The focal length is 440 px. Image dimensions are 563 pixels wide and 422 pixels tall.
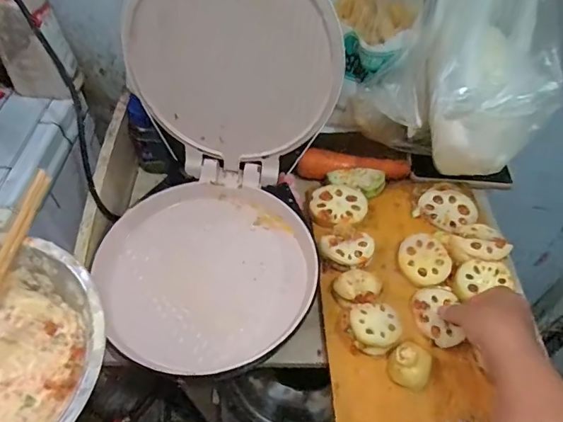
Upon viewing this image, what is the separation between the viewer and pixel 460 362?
512mm

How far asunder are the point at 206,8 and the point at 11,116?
1.239 feet

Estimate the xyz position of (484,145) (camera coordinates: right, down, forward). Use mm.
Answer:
(244, -78, 530)

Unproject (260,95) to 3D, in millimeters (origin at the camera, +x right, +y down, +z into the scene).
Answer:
(-27, -148, 570)

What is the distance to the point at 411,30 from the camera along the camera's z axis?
1.888ft

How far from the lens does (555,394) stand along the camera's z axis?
0.388 metres

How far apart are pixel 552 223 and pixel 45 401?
3.240 feet

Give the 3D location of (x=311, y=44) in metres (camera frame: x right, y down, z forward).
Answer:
(0.036, -0.198, 0.526)

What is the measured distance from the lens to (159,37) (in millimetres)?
541

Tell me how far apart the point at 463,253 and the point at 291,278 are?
9.14 inches

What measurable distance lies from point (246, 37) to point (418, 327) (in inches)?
16.14

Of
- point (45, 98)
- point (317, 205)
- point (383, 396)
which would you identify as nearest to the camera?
point (383, 396)

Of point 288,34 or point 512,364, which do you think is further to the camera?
point 288,34

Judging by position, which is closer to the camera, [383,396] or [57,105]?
[383,396]

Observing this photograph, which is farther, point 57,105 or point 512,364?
point 57,105

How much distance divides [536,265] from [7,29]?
44.59 inches

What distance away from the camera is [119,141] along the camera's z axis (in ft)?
2.108

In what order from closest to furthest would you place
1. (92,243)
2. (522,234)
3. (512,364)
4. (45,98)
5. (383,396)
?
1. (512,364)
2. (383,396)
3. (92,243)
4. (45,98)
5. (522,234)

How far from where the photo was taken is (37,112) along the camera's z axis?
69.3 cm

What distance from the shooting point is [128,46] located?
0.549 metres

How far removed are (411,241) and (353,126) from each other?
0.188 meters

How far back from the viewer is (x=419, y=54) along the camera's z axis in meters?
0.586

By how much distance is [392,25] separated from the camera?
559 millimetres
